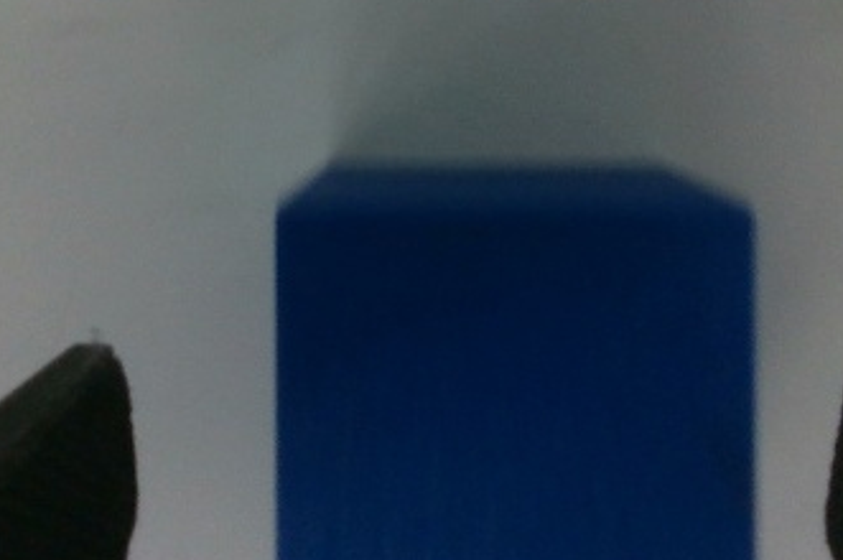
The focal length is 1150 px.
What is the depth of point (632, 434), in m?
0.114
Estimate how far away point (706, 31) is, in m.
0.161
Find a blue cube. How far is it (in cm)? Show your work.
Pixel: (513, 378)
Endpoints: (276, 379), (755, 379)
Size in the image = 755 − 276 = 479 px
True size ≈ 4.8 cm
Depth = focal length × true size / size in the image = 1150 × 4.8 / 479 = 11.5 cm
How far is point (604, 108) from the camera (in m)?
0.161
